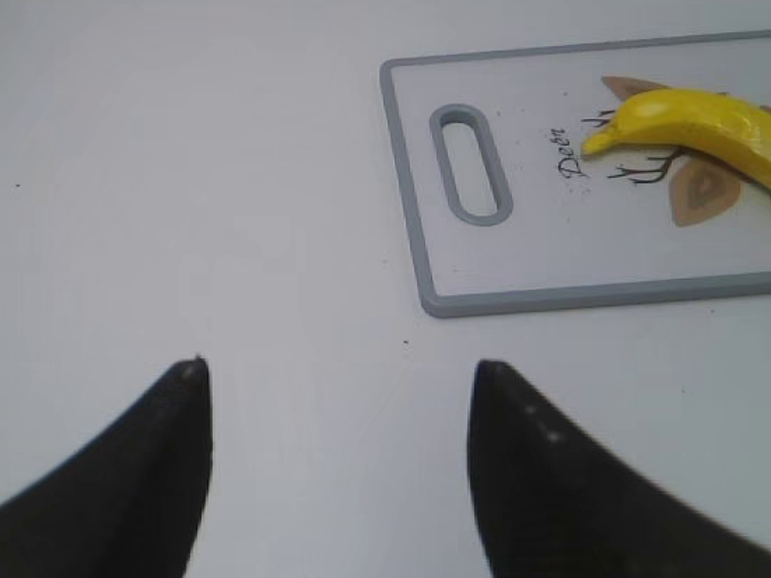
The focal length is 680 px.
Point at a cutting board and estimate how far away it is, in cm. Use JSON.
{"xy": [524, 226], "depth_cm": 42.3}
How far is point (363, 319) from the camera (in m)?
0.39
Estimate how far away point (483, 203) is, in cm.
43.9
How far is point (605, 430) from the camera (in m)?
0.35
